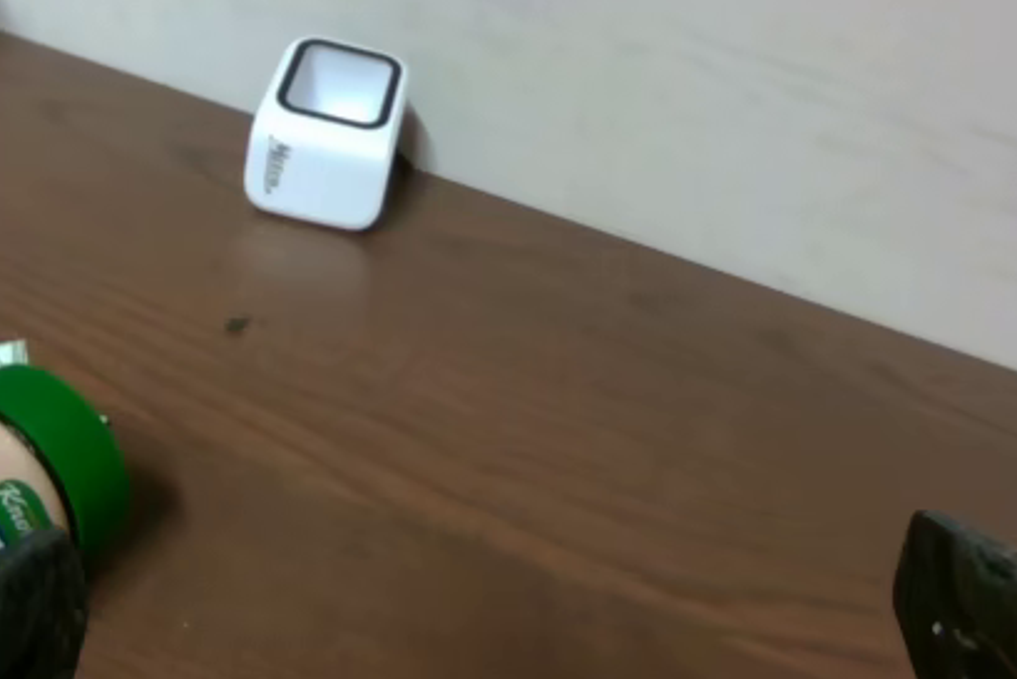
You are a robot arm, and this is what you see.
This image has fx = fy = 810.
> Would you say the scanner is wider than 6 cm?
yes
